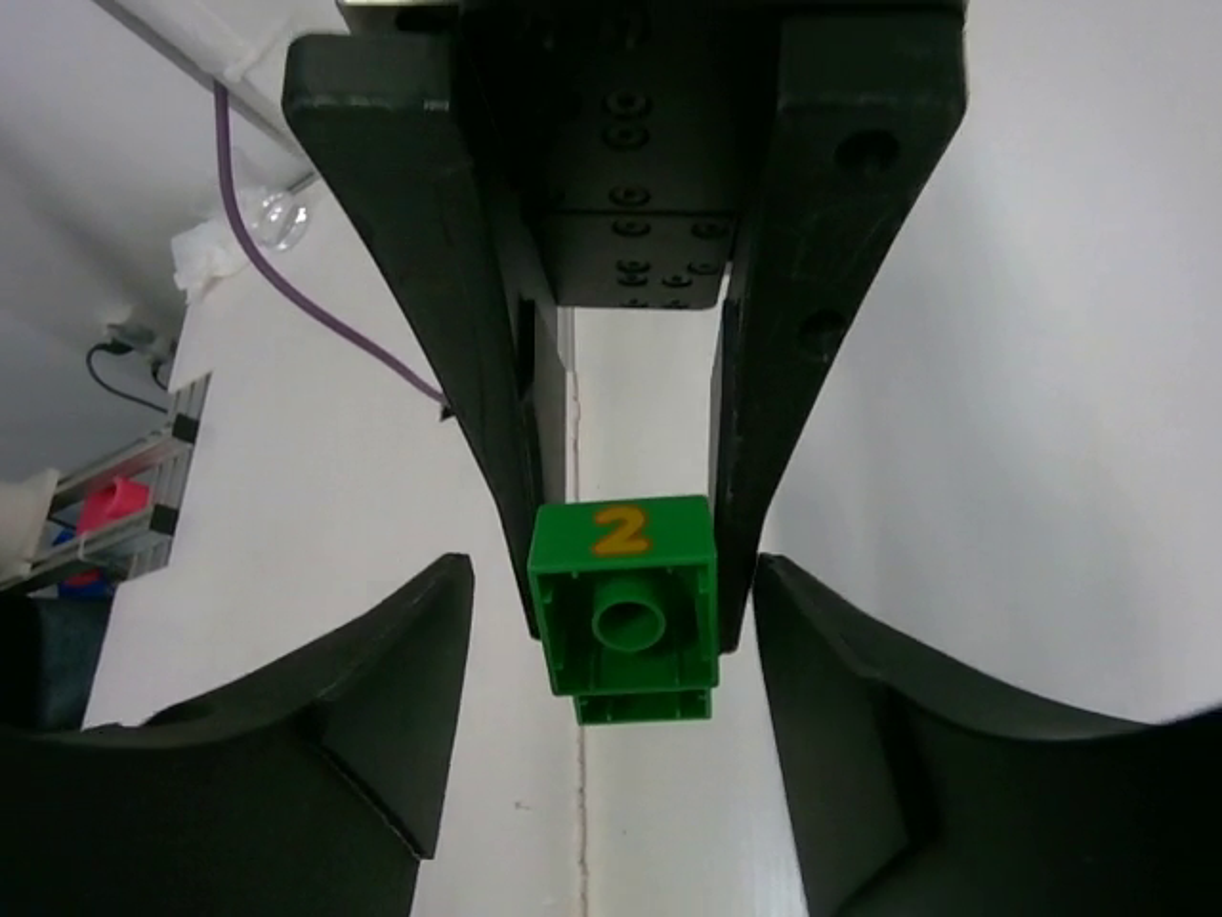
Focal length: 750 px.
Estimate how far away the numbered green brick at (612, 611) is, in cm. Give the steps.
Real size ≈ 3.1 cm
Endpoints: (537, 615), (714, 606)
Size in pixels = √((714 − 537)² + (615 − 606)²) = 177 px
Depth = focal length × real size / size in pixels = 750 × 3.1 / 177 = 13.1 cm
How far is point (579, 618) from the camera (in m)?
0.143
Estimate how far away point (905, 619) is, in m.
0.363
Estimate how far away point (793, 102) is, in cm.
8.4
